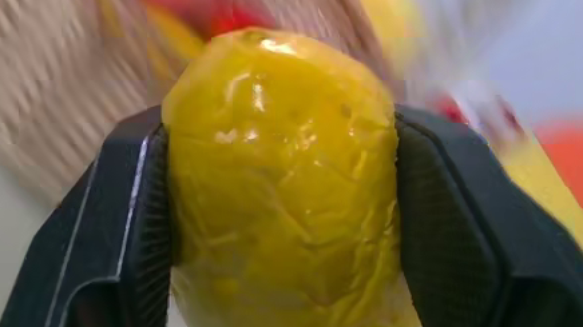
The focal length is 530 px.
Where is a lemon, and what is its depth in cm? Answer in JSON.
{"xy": [290, 288], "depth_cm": 7.6}
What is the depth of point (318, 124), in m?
0.08
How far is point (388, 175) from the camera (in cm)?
8.1
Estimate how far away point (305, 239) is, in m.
0.07
